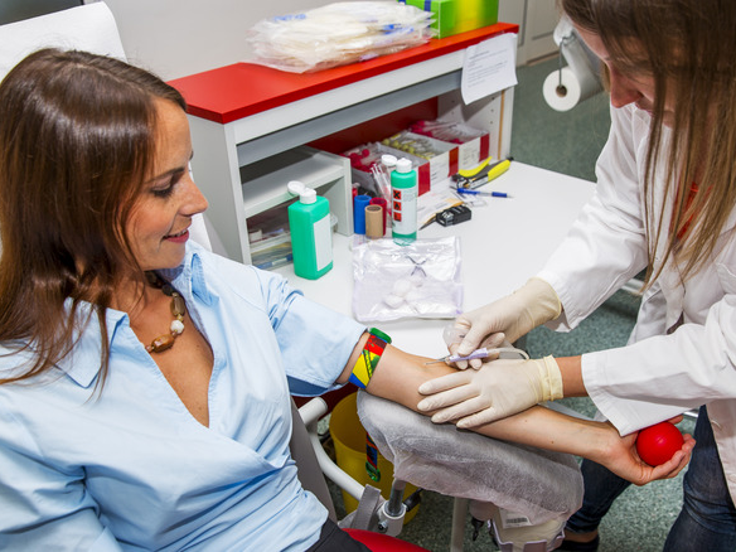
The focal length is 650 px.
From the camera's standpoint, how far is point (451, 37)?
1.76m

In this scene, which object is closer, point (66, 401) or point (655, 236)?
point (66, 401)

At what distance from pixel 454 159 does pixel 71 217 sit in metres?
1.22

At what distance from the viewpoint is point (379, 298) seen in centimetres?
138

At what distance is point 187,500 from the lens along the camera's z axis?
90cm

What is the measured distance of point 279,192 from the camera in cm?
147

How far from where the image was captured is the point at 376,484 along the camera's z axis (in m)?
1.56

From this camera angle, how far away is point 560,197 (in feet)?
5.77

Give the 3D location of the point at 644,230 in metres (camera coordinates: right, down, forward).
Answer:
(0.53, -0.09, 1.21)

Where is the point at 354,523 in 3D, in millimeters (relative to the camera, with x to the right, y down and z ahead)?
(-22, 429, 1125)

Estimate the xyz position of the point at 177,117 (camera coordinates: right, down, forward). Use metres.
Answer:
(-0.26, -0.22, 0.91)

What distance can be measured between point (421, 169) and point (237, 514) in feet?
3.50

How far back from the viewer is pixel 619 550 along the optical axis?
1634 mm

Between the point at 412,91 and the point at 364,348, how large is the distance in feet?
2.77

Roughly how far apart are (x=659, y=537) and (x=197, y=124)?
1.52m

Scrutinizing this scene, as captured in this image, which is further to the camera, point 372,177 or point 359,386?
point 372,177

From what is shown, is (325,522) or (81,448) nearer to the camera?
(81,448)

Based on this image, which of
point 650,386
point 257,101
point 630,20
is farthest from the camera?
point 257,101

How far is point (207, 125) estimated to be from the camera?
131 centimetres

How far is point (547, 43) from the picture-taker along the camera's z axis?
4743 mm

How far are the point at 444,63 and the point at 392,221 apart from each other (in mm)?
458

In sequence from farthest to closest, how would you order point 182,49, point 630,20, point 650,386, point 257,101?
point 182,49
point 257,101
point 650,386
point 630,20

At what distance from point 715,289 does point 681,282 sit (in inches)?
2.5
